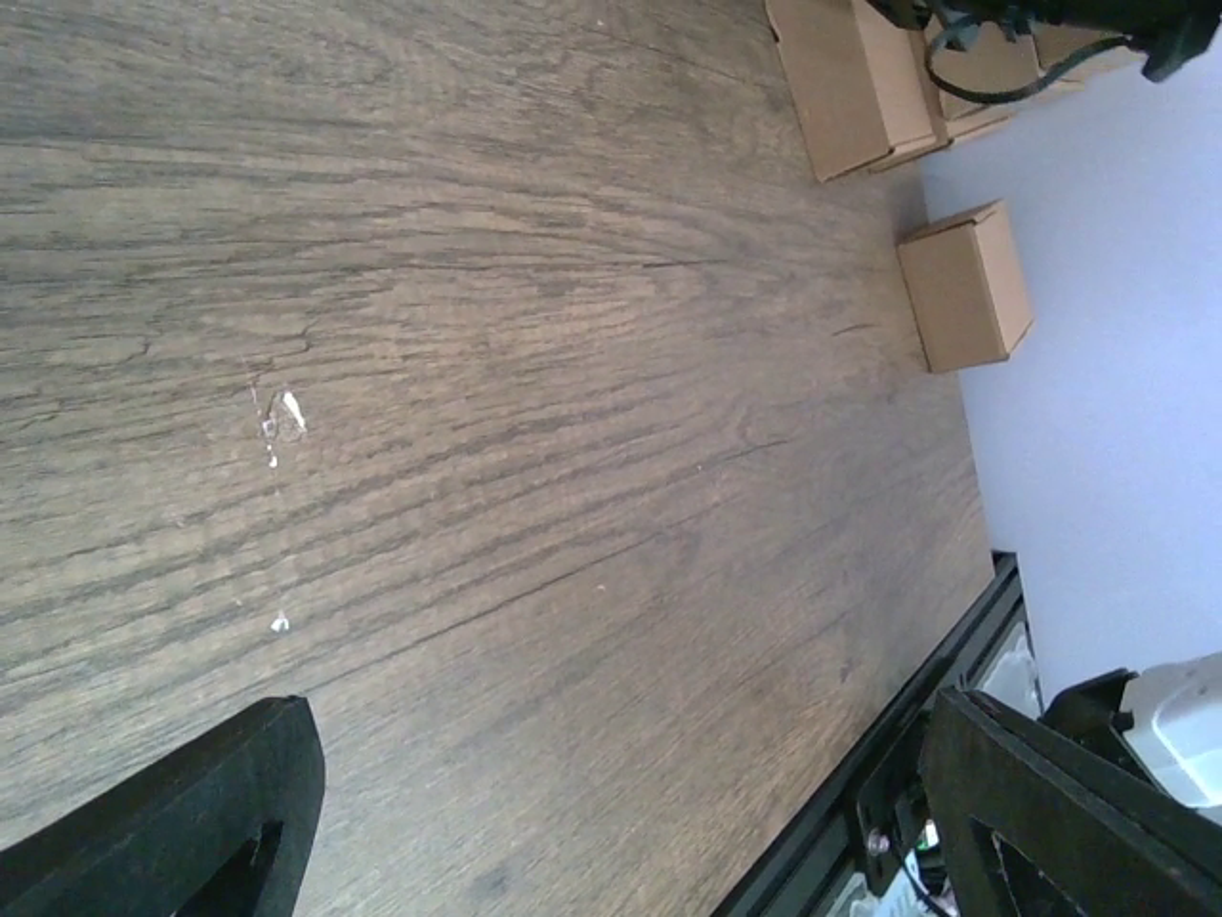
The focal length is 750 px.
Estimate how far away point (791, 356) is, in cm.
45.5
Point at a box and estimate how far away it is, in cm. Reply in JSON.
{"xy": [961, 266], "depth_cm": 57.3}
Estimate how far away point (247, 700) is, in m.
0.207
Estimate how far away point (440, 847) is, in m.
0.246
